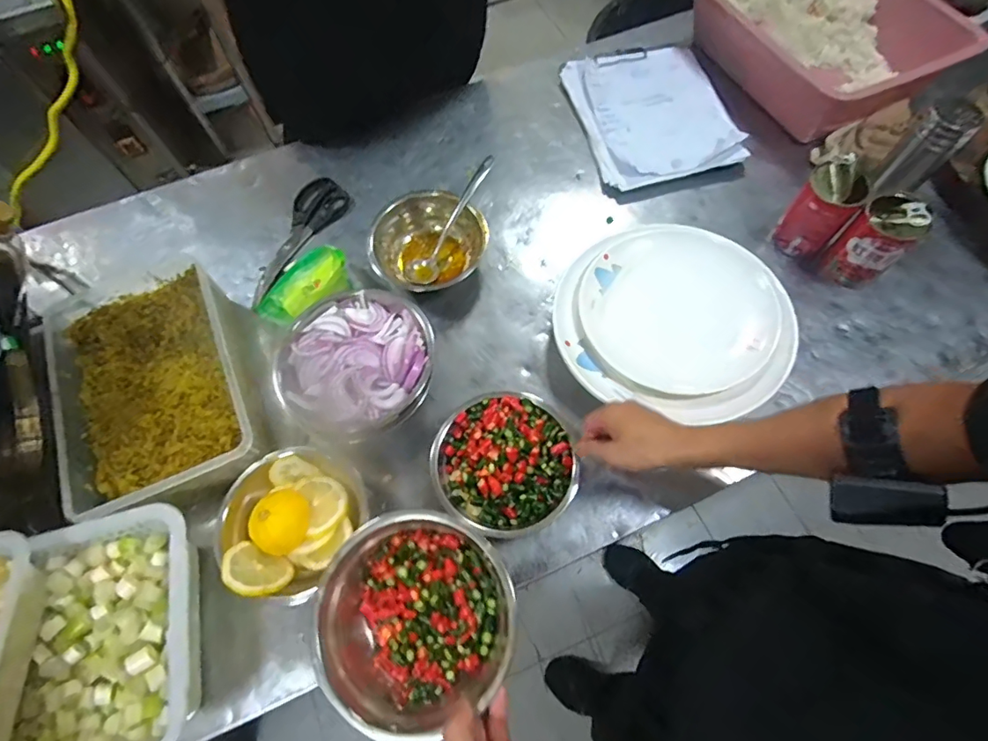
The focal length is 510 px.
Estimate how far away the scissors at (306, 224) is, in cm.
76.8
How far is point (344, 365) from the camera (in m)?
0.600
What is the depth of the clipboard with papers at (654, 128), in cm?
83.1
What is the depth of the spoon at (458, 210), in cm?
73.9
